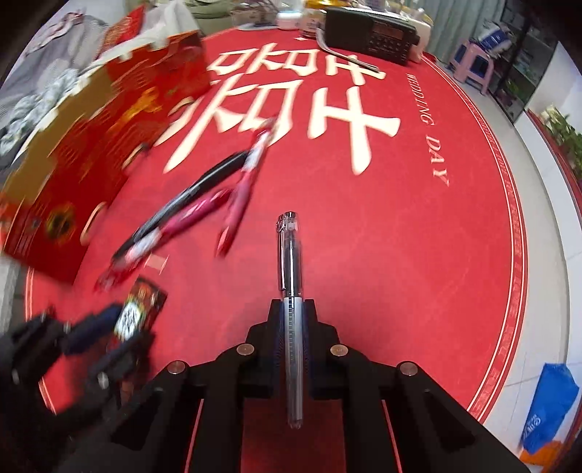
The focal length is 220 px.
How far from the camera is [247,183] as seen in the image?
154 mm

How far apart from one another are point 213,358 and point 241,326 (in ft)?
0.09

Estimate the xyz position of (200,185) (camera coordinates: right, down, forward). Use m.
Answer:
(-0.070, -0.048, 0.155)

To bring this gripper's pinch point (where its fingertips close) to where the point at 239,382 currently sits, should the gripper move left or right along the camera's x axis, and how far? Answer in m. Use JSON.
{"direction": "left", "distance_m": 0.019}

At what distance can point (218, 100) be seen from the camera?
209mm

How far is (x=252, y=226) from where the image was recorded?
150mm

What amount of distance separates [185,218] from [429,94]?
0.36m

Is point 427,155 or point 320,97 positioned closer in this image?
point 427,155

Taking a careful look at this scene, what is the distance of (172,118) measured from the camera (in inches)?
7.60

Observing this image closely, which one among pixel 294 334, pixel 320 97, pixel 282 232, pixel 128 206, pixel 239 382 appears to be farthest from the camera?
pixel 320 97

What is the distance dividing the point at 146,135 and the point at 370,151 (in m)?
0.22

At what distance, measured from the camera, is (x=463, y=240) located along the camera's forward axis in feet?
0.48

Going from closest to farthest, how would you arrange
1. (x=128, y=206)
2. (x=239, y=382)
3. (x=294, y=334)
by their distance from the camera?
1. (x=239, y=382)
2. (x=294, y=334)
3. (x=128, y=206)

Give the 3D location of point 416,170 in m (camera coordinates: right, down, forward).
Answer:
(0.109, -0.069, 0.169)

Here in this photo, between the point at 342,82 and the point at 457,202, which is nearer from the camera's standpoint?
the point at 457,202

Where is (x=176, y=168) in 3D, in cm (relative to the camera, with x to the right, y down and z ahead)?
(-10.4, -7.2, 17.2)

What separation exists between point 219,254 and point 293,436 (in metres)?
0.13

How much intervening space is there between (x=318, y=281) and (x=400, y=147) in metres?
0.15

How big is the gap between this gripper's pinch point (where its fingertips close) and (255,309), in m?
0.02

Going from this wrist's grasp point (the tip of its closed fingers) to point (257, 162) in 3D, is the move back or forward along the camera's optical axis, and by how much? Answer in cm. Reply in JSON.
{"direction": "forward", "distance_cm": 3.3}

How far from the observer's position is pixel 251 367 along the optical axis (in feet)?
0.24

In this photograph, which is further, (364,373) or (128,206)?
(128,206)

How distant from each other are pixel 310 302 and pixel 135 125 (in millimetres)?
219

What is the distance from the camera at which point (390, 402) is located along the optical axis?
0.06 metres

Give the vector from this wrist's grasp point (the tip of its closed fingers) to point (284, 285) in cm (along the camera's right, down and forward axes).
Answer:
(-0.6, -1.6, -0.3)

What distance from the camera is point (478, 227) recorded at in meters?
0.15

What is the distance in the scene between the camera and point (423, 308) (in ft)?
0.42
